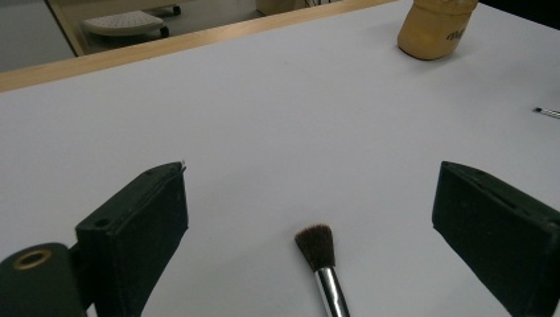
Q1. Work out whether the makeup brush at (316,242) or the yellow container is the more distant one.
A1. yellow container

